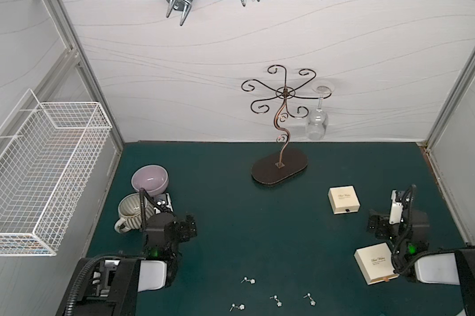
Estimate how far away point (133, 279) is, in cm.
49.0
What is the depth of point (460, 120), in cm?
112.8
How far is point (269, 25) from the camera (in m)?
0.93
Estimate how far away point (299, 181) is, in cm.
113.3
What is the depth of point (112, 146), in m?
1.23
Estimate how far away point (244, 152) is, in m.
1.22
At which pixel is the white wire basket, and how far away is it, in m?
(61, 148), 0.783 m
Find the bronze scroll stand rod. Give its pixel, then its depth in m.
(287, 140), 1.076 m
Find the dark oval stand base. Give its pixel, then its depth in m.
(271, 168), 1.143 m
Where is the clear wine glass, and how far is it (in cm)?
(318, 120), 98.3 cm
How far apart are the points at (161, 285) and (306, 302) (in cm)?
39.3
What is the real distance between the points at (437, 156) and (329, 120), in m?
0.56
